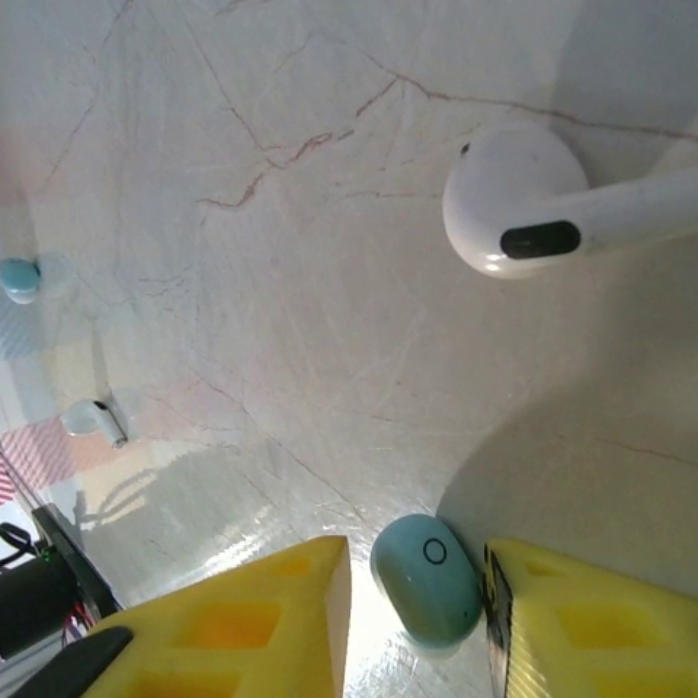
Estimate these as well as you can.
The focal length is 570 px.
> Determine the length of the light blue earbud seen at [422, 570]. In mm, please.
21 mm.
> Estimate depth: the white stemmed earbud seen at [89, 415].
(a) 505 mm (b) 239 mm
(b)
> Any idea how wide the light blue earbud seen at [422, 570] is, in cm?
1.4 cm.
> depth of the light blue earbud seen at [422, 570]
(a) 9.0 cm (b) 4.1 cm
(a)
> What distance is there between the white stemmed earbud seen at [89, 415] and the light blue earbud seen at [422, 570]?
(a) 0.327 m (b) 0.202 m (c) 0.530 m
(b)
